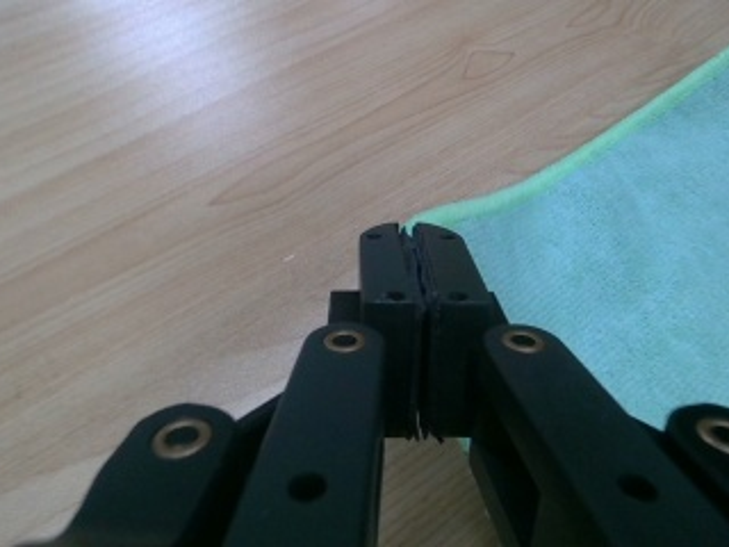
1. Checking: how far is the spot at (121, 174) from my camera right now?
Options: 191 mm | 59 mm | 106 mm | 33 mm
191 mm
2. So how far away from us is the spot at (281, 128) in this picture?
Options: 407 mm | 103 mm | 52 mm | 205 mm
205 mm
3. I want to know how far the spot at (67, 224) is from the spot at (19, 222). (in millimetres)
18 mm
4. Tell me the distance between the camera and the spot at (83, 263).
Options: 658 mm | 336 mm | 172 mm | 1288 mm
172 mm
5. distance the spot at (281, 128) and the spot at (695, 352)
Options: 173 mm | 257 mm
173 mm
